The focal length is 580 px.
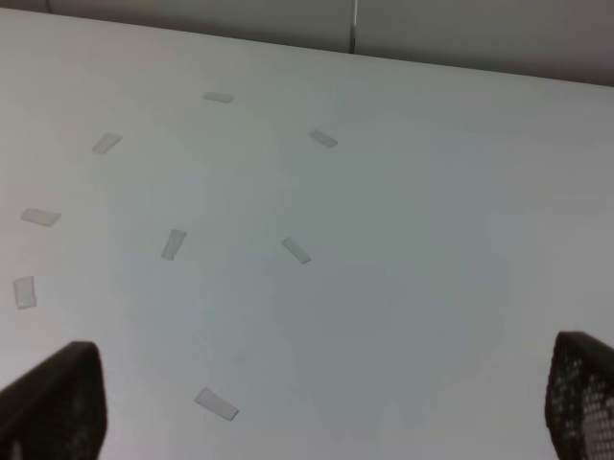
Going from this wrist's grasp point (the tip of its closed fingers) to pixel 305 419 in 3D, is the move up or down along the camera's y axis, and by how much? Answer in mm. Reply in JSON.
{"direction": "down", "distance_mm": 97}

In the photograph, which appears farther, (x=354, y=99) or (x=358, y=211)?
(x=354, y=99)

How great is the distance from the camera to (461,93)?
2.129 ft

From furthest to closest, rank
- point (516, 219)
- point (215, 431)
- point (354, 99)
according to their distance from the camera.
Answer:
point (354, 99) > point (516, 219) > point (215, 431)

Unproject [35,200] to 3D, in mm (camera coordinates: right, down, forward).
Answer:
(-241, -27, 520)

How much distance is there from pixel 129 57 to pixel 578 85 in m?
0.51

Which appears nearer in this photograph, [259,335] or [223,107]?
[259,335]

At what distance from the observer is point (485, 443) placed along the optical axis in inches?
15.16

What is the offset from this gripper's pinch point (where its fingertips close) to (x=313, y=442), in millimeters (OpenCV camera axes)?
(0, 108, 263)

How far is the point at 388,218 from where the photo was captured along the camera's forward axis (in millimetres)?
519

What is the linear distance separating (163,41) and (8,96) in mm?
185

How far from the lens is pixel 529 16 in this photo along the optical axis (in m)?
0.64

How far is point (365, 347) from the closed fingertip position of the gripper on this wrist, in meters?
0.32

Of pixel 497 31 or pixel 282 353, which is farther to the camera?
pixel 497 31

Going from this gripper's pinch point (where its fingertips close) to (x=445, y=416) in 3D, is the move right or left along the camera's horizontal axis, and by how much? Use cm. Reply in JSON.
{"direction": "right", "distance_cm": 8.9}

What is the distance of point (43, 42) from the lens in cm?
69.5

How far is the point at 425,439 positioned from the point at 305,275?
0.15 m

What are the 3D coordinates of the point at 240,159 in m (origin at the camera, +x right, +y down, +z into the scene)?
(-0.067, -0.069, 0.566)

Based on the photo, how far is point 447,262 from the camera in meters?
0.49

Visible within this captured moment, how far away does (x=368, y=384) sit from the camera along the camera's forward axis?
1.348ft

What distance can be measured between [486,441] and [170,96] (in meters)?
0.46

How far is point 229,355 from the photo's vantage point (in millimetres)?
423

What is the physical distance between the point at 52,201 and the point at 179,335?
0.19 metres

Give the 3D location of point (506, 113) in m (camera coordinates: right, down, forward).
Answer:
(0.209, -0.125, 0.626)

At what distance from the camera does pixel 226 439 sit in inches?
15.08

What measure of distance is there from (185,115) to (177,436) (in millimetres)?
343

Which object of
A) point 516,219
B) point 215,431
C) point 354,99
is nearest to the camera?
point 215,431
